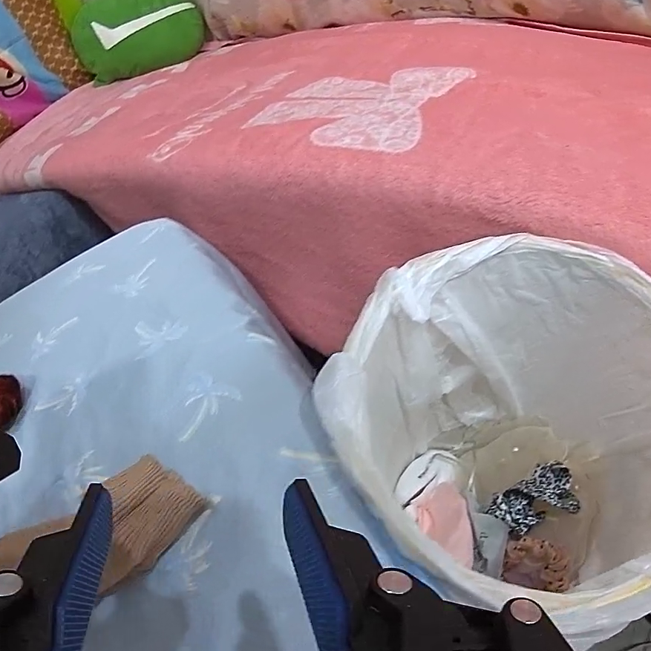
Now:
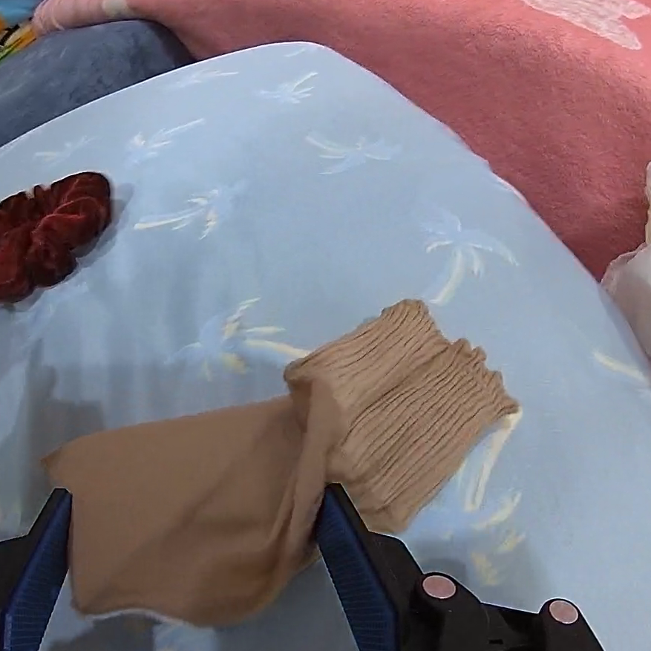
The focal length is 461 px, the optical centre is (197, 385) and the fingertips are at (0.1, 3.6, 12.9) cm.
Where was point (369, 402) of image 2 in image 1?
[125, 511]
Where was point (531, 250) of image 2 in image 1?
[258, 386]
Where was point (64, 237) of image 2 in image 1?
out of view
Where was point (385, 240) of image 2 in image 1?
[163, 402]
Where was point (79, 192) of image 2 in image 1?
out of view
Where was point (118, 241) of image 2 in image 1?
[26, 418]
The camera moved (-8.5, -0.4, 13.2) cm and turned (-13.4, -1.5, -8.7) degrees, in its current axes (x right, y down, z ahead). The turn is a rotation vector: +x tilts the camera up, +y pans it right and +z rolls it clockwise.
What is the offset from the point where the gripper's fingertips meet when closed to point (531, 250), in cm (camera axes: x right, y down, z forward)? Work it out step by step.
In image 1: (258, 386)
Lens distortion: too large to triangulate
Depth by eye ≈ 14.2 cm
Right of the camera ≈ 13.3 cm
Down from the camera ≈ -5.4 cm
Offset = (right, down, depth) − fingertips = (13.3, -5.4, 14.2) − (0.1, 3.6, 12.9) = (13.2, -9.0, 1.3) cm
Would closing now pinch that exact spot? no
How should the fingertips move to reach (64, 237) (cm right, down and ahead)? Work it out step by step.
In image 1: out of view, so can't triangulate
Depth by eye ≈ 19.6 cm
Right of the camera ≈ -6.0 cm
Down from the camera ≈ -6.7 cm
Offset = (right, down, depth) − fingertips = (-6.0, -6.7, 19.6) − (0.1, 3.6, 12.9) = (-6.1, -10.3, 6.7) cm
Would closing now pinch that exact spot? no
